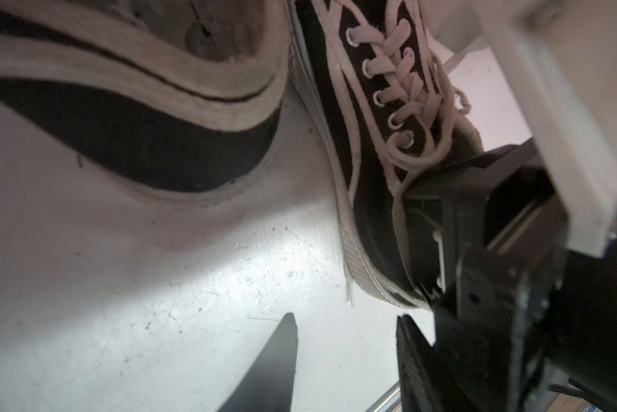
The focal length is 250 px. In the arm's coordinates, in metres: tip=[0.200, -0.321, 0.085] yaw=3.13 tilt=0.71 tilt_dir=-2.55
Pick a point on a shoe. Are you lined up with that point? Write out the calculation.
Shoe: at (371, 83)
Going straight down, the gripper lands at: (277, 265)
Error right in the picture ≈ 0.033 m
Error up in the picture ≈ 0.096 m
Picture right, in the arm's axes = (cos(yaw), sin(yaw)) = (cos(3.13), sin(3.13)) = (-1.000, 0.012)
Picture up, in the arm's axes = (-sin(yaw), cos(yaw)) = (-0.012, -1.000)
Move = error right × picture right + error up × picture up = 0.033 × (-1.000, 0.012) + 0.096 × (-0.012, -1.000) = (-0.034, -0.096) m
New position = tip + move = (0.200, -0.321) + (-0.034, -0.096) = (0.166, -0.417) m
Length of the move = √((-0.034)² + (-0.096)²) = 0.102 m
Lined up (within 0.02 m)? 0.102 ≥ 0.02, so no
